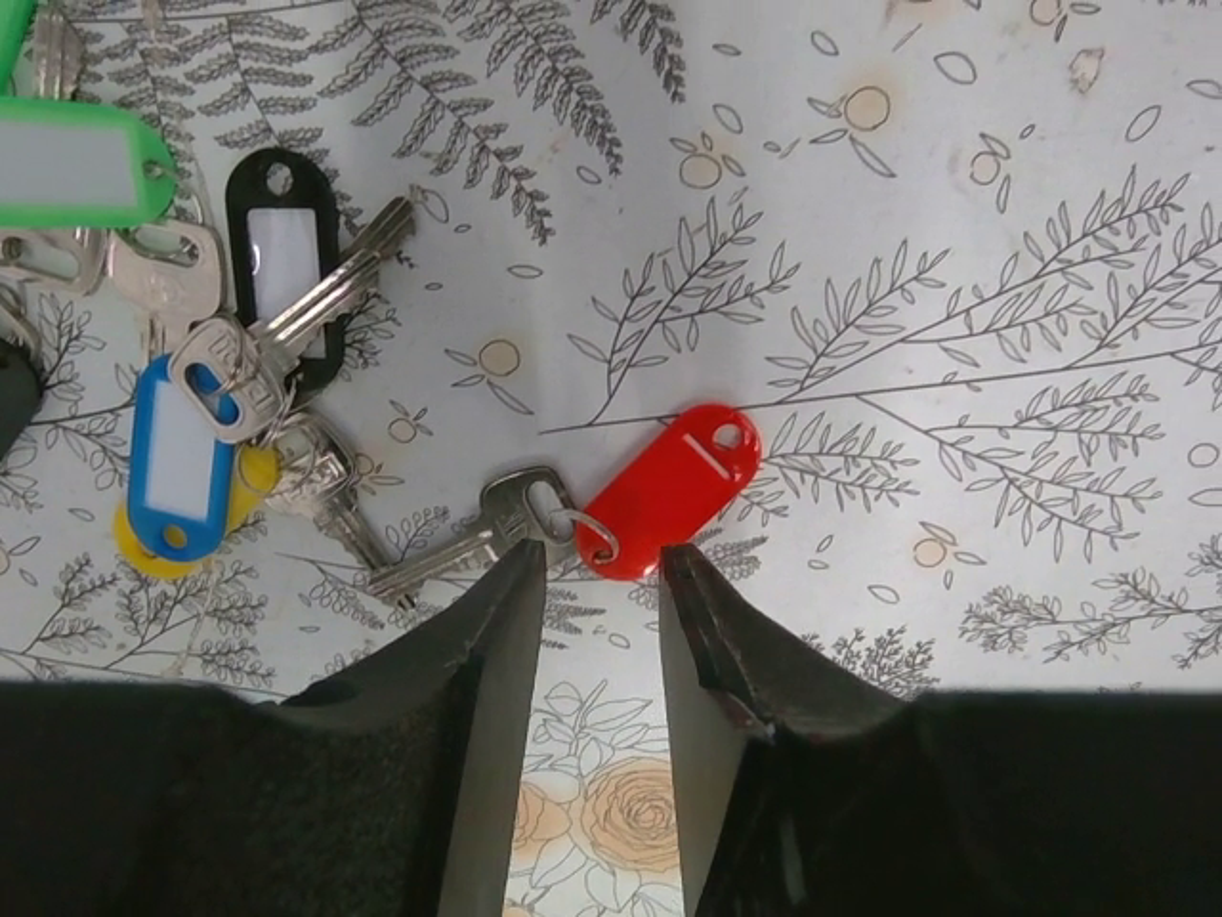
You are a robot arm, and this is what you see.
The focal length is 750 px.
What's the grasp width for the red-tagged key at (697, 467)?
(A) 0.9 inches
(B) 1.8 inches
A
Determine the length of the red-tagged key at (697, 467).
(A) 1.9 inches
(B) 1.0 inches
A
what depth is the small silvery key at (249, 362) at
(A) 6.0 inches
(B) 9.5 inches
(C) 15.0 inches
A
